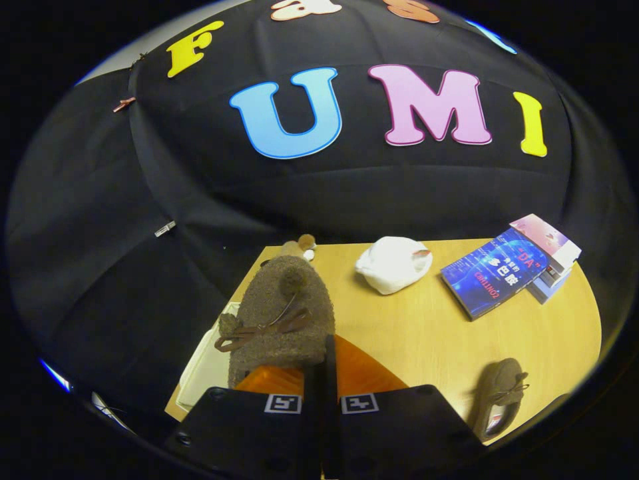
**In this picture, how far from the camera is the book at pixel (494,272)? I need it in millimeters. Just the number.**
392

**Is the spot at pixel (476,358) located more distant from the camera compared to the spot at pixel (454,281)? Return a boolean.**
False

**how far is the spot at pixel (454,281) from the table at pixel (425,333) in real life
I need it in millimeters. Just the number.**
161

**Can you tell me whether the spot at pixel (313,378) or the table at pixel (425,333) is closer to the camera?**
spot at pixel (313,378)

